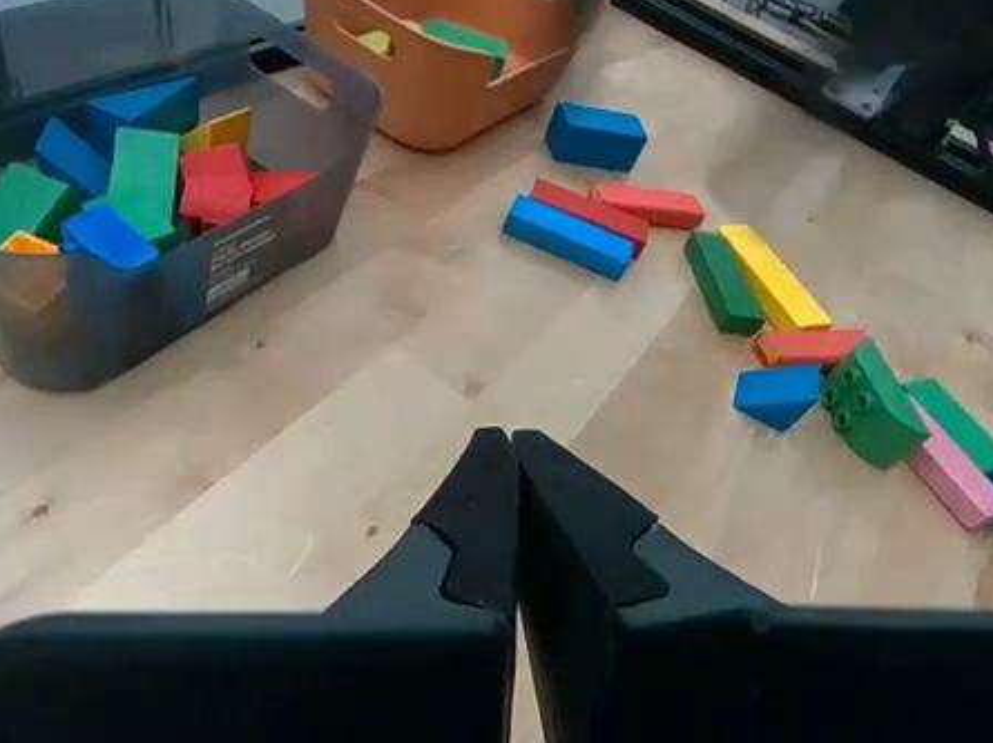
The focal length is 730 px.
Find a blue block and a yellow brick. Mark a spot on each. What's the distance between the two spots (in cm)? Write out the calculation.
Blue block: pixel (543, 226), depth ≈ 42.0 cm
Yellow brick: pixel (795, 311), depth ≈ 42.0 cm
Difference in the image plane ≈ 15.6 cm
Depth difference = 42.0 - 42.0 = 0.0 cm
Distance = √(difference in the image plane² + depth difference²) = √(15.6² + 0.0²) = 15.6 cm
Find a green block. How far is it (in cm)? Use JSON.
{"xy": [958, 422], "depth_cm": 39.3}
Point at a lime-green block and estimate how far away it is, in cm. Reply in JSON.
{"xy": [32, 199], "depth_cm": 31.3}
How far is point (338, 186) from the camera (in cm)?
34.9
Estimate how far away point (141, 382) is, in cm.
29.8
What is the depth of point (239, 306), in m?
0.339
